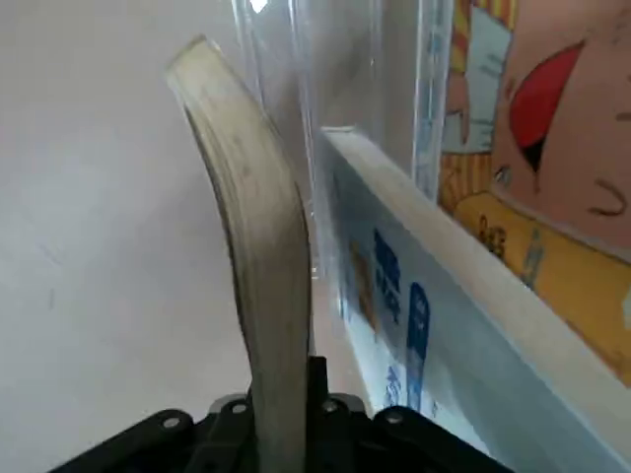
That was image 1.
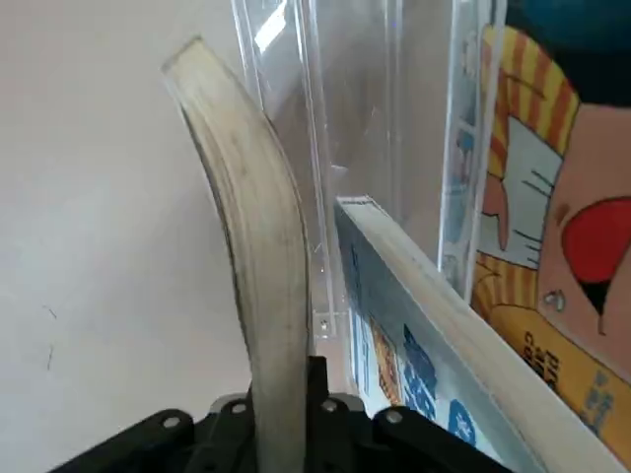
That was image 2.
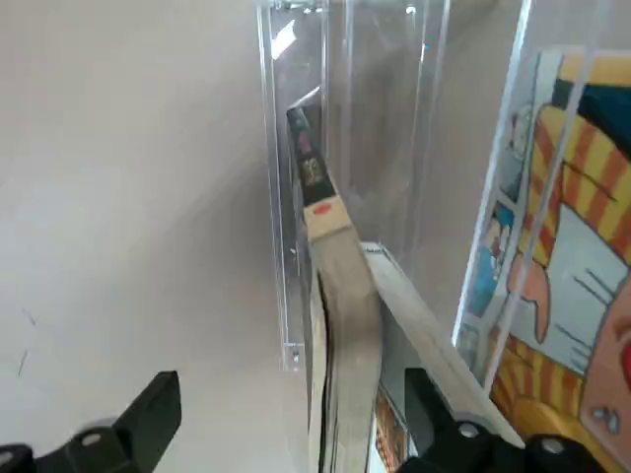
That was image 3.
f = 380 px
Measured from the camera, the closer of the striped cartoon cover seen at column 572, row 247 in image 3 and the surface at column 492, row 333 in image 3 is the striped cartoon cover seen at column 572, row 247 in image 3.
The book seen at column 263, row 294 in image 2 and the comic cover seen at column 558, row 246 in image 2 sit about 0.09 m from each other.
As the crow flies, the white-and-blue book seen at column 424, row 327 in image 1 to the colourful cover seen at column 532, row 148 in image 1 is 0.08 m.
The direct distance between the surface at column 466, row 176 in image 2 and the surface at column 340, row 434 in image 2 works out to 0.10 m.
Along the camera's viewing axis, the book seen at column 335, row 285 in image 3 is 0.11 m out.
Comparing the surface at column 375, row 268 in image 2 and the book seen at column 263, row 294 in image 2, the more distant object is the surface at column 375, row 268 in image 2.
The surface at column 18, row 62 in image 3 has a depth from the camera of 0.28 m.
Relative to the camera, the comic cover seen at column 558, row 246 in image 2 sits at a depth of 0.10 m.
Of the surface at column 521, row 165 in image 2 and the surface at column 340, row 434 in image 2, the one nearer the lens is the surface at column 340, row 434 in image 2.
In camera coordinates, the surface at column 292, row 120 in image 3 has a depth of 0.25 m.
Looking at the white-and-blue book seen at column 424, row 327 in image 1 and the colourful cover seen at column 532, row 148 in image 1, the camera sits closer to the colourful cover.
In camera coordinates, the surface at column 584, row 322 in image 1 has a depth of 0.09 m.
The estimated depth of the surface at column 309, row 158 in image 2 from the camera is 0.32 m.
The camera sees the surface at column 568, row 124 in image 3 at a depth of 0.10 m.
